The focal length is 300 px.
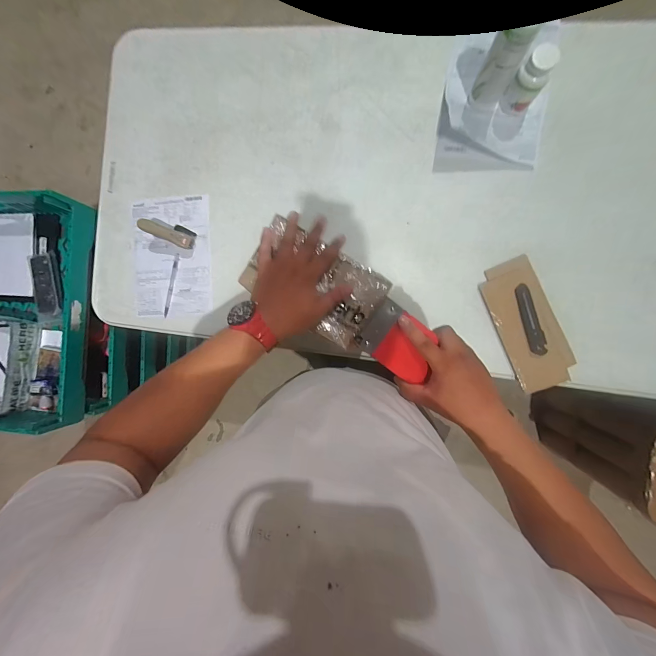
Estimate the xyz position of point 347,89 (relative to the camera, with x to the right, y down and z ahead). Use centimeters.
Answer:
(4.5, -55.2, 68.5)

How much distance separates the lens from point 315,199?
698 millimetres

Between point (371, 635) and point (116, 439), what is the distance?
0.952 ft

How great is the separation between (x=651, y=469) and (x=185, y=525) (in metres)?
1.227

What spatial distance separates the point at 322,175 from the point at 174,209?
0.376m

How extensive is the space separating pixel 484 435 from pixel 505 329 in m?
0.356

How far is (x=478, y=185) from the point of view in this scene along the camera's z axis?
640 mm

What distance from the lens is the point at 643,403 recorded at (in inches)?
33.40

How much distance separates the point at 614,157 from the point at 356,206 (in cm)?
56.1

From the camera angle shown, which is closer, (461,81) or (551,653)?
(551,653)

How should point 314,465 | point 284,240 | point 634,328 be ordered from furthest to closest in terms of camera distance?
point 634,328 → point 284,240 → point 314,465

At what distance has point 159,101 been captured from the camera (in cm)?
73.7

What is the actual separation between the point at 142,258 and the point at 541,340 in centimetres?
93.6

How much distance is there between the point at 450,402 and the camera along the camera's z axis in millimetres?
376

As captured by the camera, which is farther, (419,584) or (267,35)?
(267,35)

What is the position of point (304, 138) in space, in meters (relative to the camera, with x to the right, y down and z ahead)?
(-0.056, -0.448, 0.700)

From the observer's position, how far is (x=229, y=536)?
0.169 meters

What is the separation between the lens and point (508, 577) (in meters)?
0.179

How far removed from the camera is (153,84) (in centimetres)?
73.8

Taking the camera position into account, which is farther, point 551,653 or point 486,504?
point 486,504

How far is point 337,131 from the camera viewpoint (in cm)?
69.2

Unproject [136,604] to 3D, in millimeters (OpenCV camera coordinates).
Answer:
(-90, 129, 138)

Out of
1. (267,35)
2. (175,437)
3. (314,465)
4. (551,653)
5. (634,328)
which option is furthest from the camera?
(267,35)
